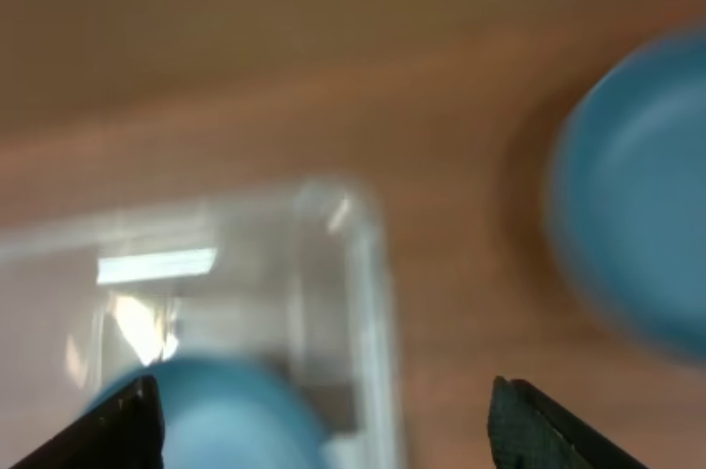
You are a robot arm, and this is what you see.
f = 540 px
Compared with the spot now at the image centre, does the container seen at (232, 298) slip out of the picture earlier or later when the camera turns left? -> later
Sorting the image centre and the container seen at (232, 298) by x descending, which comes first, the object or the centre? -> the centre
